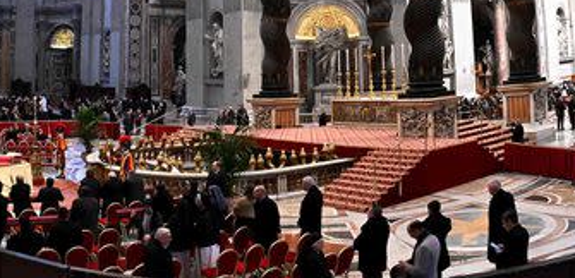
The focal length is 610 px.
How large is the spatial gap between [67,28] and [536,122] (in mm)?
29852

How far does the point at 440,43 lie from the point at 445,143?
194cm

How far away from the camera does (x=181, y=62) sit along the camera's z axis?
32.9 metres

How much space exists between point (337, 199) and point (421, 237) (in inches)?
200

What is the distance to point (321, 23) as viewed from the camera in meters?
23.6

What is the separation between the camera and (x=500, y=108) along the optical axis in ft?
51.1

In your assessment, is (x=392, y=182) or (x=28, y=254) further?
(x=392, y=182)

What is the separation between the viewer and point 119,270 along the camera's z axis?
5.25 metres

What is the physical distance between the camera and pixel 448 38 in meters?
23.5

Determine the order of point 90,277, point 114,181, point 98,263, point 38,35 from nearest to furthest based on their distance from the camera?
point 90,277 < point 98,263 < point 114,181 < point 38,35

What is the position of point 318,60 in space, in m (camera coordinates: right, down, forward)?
(1.25, -3.10, 23.57)

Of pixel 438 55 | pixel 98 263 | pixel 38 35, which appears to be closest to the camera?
pixel 98 263

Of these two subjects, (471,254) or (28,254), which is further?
(471,254)

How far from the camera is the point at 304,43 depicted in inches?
926

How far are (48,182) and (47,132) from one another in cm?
1250

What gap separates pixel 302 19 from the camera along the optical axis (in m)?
23.4

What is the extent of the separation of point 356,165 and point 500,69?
874 inches

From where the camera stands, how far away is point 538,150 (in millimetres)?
10266

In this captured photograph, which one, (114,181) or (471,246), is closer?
(471,246)

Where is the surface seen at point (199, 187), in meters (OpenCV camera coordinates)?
(-1.39, 0.76, 10.00)

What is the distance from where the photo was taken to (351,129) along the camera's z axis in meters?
13.2

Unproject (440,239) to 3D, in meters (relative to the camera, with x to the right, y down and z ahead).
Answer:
(1.26, 0.81, 5.00)

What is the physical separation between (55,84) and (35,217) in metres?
30.6
